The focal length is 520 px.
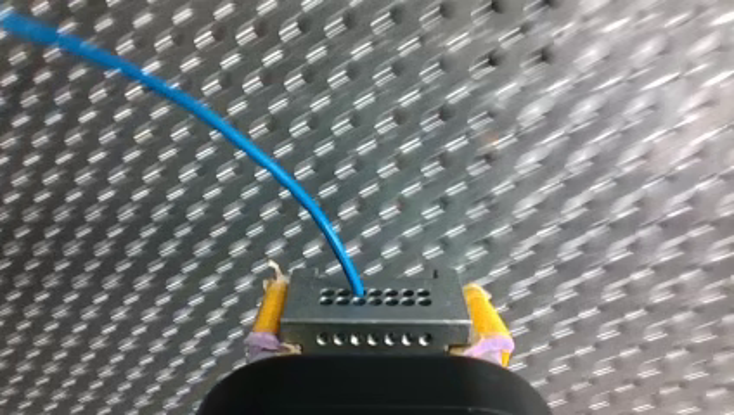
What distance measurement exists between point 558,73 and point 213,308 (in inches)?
7.80

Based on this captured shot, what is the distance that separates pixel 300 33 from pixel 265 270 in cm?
11.3

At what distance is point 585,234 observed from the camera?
22.1 centimetres

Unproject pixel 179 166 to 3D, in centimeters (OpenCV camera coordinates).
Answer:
(-9.0, -2.6, 24.7)

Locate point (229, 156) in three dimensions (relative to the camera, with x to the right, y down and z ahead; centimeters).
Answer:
(-6.4, -3.0, 24.0)

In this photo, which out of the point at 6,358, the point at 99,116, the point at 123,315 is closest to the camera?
the point at 99,116

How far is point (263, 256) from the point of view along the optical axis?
256mm

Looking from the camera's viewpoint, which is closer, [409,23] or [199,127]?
[409,23]

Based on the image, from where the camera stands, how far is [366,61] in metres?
0.213

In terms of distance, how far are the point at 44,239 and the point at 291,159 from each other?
15.0 centimetres

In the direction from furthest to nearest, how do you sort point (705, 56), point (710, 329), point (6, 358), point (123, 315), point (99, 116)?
point (6, 358) > point (123, 315) > point (99, 116) > point (710, 329) > point (705, 56)

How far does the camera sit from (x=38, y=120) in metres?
0.254

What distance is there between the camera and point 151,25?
22.6cm

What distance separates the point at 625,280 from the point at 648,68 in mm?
88

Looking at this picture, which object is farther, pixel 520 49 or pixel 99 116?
pixel 99 116

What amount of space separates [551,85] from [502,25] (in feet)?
0.098

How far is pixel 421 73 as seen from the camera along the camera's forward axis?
0.691ft

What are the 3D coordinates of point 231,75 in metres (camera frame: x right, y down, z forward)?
(-0.060, -0.064, 0.227)

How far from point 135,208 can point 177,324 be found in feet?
0.217

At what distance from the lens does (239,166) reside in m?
0.241

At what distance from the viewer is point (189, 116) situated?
0.780 feet

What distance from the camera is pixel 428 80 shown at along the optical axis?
21.1 cm

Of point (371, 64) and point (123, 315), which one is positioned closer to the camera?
point (371, 64)
